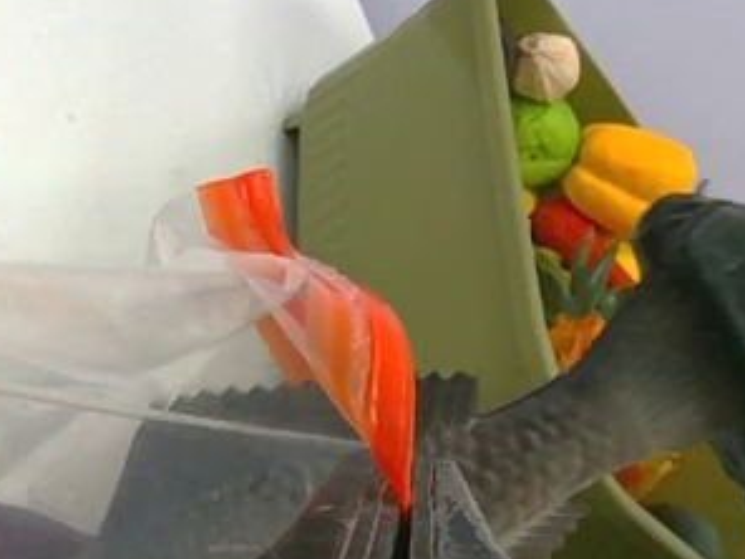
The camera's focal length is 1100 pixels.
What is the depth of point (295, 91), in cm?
72.7
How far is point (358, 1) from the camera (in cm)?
91.9
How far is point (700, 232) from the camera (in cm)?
19.5
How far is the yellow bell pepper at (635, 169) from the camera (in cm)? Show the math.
Actual size ~ 7.1 cm
Edges: (607, 226), (654, 132)
Apparent size = sqrt((654 - 607)**2 + (226 - 132)**2) = 105 px
Distance from the camera = focal length * actual size / apparent size = 1100 * 7.1 / 105 = 74.4 cm
